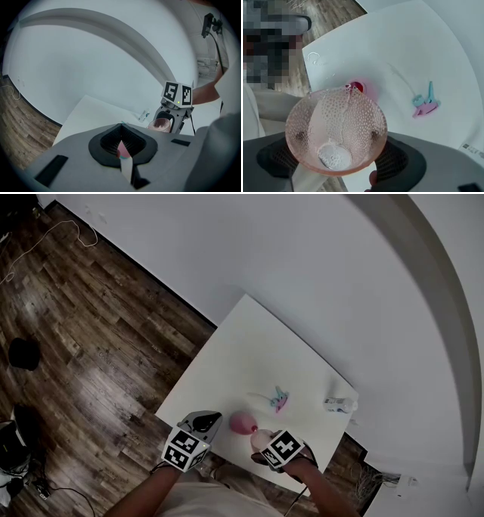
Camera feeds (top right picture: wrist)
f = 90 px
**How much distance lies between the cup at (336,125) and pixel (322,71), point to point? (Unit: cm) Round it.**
25 cm

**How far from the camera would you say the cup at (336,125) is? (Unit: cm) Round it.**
8 cm

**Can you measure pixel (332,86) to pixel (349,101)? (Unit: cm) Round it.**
20 cm

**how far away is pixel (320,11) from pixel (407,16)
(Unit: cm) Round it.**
185 cm

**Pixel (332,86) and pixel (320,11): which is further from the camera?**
Pixel (320,11)

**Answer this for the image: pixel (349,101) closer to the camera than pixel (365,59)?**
Yes

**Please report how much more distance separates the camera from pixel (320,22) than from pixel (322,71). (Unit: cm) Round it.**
86 cm

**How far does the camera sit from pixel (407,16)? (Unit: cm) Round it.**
27 cm

